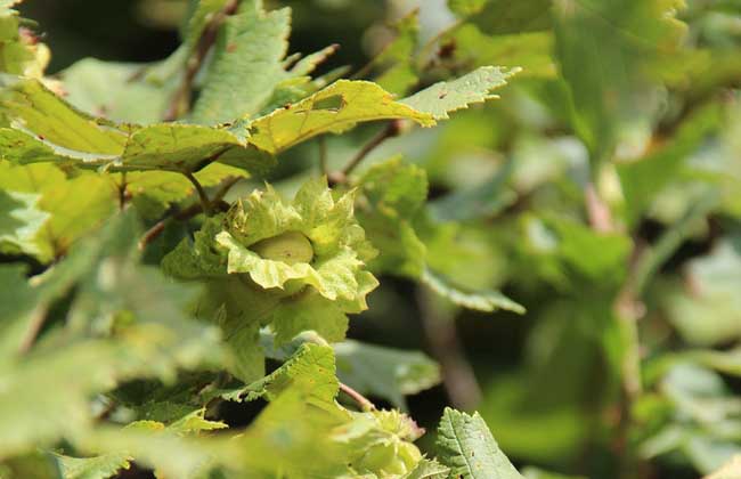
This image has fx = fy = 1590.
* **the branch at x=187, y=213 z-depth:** 0.323 m
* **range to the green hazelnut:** 0.297 m
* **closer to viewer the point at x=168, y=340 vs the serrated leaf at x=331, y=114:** the point at x=168, y=340
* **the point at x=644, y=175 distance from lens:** 0.484 m
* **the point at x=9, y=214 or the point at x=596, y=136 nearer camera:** the point at x=9, y=214
